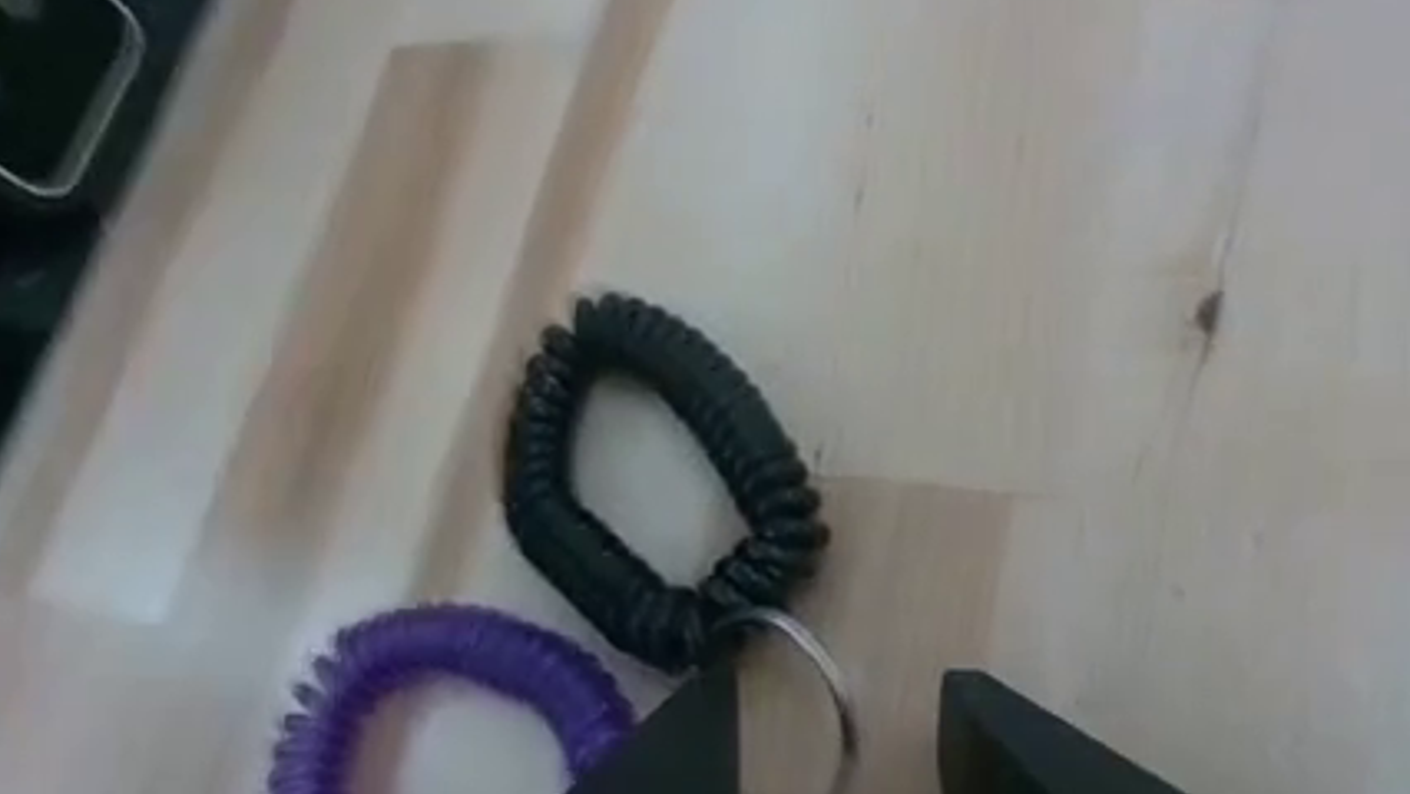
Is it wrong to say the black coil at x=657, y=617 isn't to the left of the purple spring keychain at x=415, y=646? no
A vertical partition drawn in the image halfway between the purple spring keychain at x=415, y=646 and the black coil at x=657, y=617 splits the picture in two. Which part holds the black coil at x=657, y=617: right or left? right
